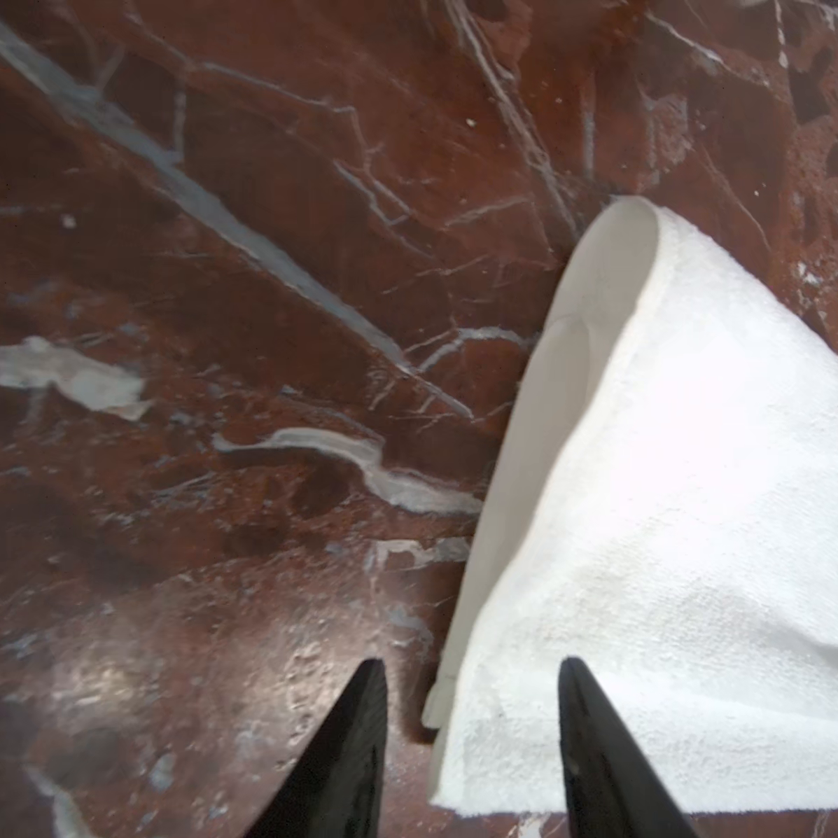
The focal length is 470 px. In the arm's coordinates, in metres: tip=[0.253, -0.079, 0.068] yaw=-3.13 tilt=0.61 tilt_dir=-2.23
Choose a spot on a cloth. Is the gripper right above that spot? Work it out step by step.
Cloth: at (750, 510)
Where the gripper would land: (390, 588)
Error right in the picture ≈ 0.141 m
Error up in the picture ≈ 0.016 m
Picture right, in the arm's axes = (cos(yaw), sin(yaw)) = (cos(-3.13), sin(-3.13)) = (-1.000, -0.012)
Picture up, in the arm's axes = (-sin(yaw), cos(yaw)) = (0.012, -1.000)
Move = error right × picture right + error up × picture up = 0.141 × (-1.000, -0.012) + 0.016 × (0.012, -1.000) = (-0.141, -0.018) m
New position = tip + move = (0.253, -0.079) + (-0.141, -0.018) = (0.112, -0.097) m
Length of the move = √((-0.141)² + (-0.018)²) = 0.142 m
Lined up (within 0.02 m)? 0.142 ≥ 0.02, so no
